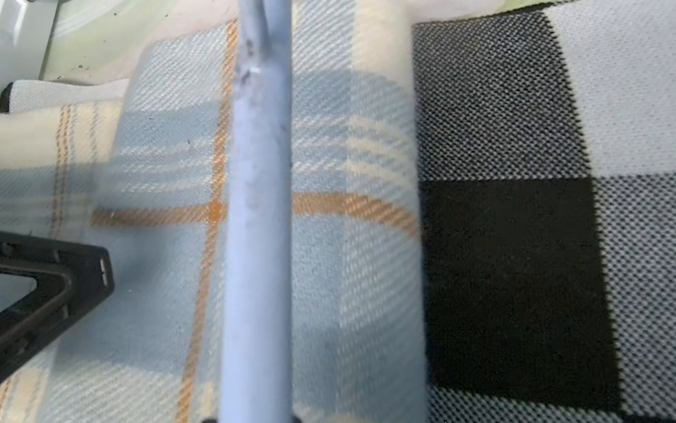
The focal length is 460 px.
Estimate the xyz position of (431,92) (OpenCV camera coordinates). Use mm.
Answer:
(41, -52, 225)

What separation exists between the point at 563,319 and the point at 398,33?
0.123 metres

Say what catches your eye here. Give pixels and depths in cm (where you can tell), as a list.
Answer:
- black-and-white checked cloth [645,206]: 18.9 cm
- light-blue hanger [259,206]

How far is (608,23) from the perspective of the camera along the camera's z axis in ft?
0.704

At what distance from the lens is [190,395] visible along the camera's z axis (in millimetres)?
175

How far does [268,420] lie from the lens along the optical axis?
7.2cm

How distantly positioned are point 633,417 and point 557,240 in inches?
2.14

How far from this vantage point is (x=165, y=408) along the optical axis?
6.92 inches

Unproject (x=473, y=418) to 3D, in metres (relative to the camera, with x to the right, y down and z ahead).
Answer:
(0.043, 0.065, 0.179)

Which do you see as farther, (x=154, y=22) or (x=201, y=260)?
(x=154, y=22)

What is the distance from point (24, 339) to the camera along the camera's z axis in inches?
5.73

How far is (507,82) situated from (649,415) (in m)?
0.122

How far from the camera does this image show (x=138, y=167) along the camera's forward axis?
0.214 m

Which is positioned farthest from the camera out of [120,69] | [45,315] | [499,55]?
[120,69]

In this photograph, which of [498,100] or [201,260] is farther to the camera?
[498,100]

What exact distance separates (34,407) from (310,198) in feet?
0.491

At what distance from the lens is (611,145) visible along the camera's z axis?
0.199 metres

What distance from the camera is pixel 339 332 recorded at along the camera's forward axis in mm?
170
